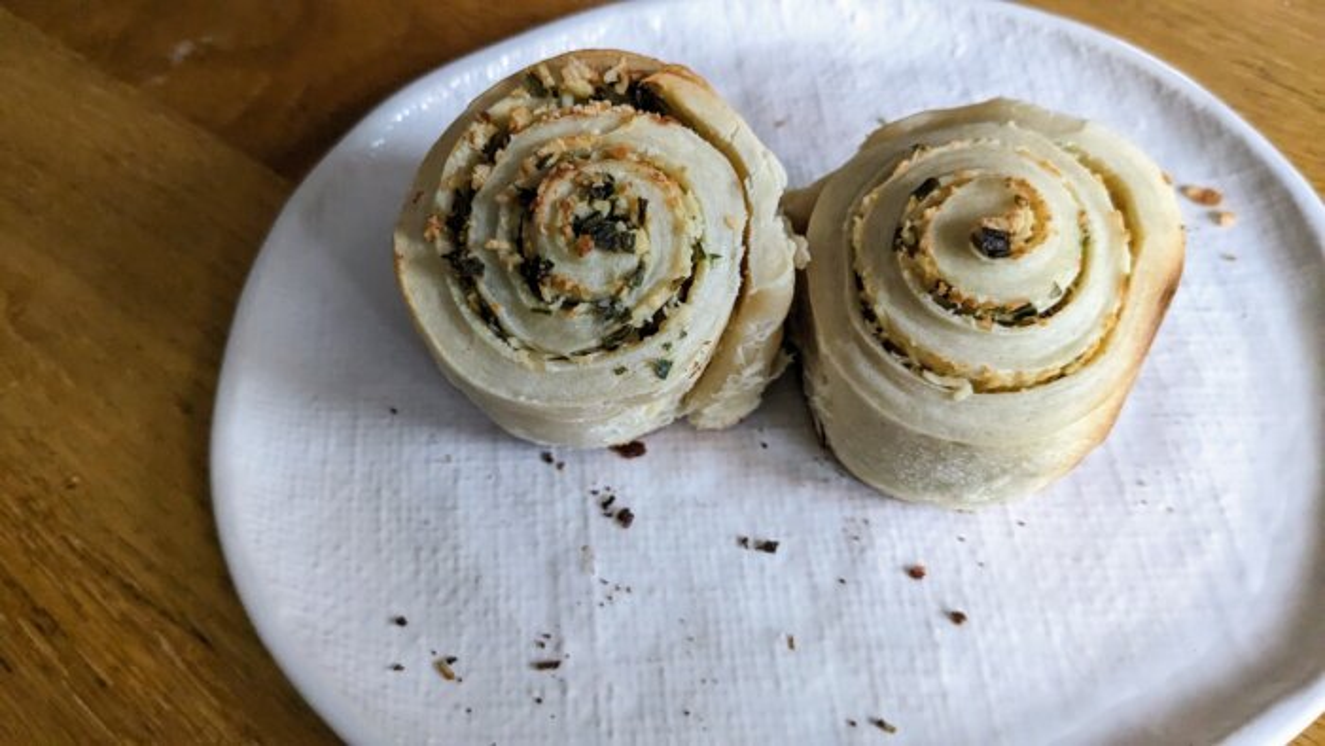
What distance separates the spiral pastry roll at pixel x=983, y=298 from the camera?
0.293 meters
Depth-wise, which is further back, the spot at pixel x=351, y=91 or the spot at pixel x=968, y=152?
the spot at pixel x=351, y=91
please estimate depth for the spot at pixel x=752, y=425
0.330 meters
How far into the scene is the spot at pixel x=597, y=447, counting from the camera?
0.326 meters
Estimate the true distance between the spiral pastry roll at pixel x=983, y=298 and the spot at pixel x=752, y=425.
0.056 meters
